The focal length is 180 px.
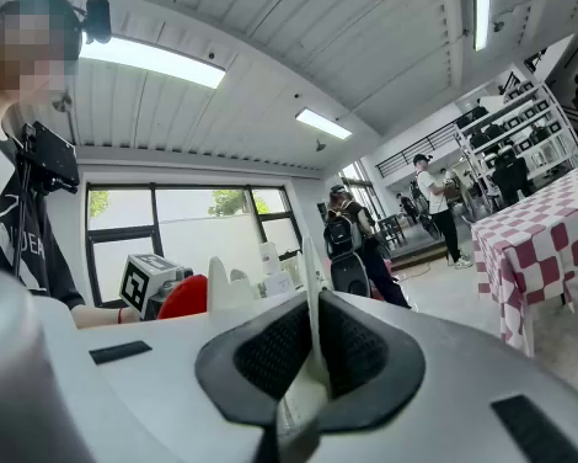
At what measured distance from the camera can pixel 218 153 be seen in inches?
111.36

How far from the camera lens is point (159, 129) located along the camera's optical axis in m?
1.912

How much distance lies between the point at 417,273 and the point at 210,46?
4.063 m

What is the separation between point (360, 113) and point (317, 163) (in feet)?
5.834

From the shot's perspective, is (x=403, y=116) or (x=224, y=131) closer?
(x=224, y=131)

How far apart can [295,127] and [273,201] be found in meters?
1.713

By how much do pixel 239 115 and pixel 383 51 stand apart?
6.803 feet

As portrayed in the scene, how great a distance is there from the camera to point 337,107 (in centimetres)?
218.2

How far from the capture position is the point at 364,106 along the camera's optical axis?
2.563 m

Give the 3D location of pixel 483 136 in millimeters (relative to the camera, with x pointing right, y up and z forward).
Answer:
(3223, 1476, 1805)

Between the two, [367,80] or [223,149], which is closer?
[367,80]

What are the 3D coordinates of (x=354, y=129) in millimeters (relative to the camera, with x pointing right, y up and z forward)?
(1314, 2056, 3247)

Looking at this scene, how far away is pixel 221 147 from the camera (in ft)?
8.838

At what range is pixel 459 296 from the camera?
4.837 ft

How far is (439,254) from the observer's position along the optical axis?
8.786 feet

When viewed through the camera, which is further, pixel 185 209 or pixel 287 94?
pixel 185 209

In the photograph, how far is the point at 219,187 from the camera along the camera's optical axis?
3.274 meters
